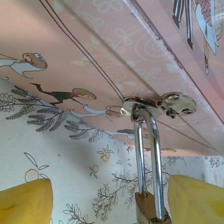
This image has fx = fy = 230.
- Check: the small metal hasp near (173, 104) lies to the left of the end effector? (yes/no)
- No.
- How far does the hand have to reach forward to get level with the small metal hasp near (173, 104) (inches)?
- Estimated 1 inch.
